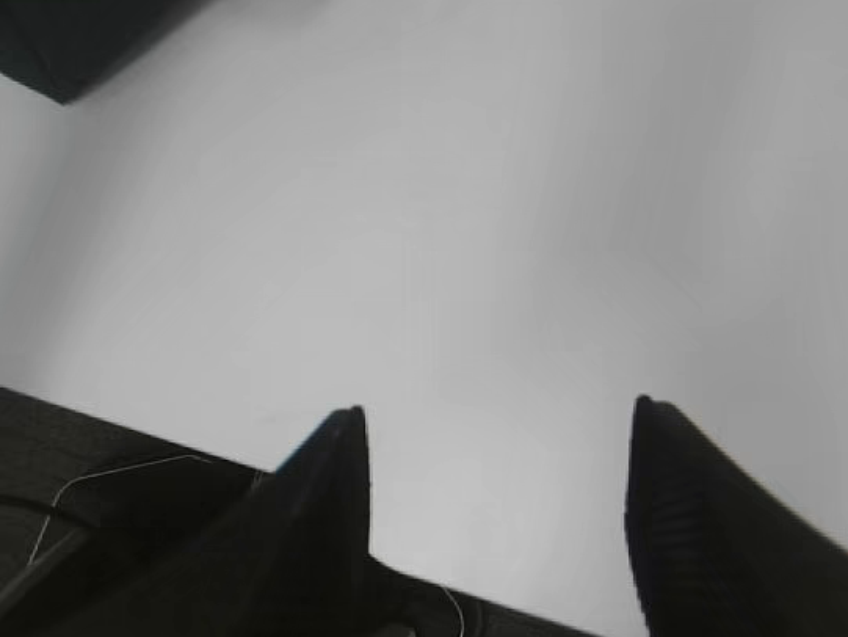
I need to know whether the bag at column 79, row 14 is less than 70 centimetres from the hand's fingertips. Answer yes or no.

Yes.

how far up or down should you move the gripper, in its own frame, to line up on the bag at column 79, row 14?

Up by 4.4 centimetres.

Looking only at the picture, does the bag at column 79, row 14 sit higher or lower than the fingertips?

Higher.

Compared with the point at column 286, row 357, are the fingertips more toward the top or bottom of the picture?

Bottom.

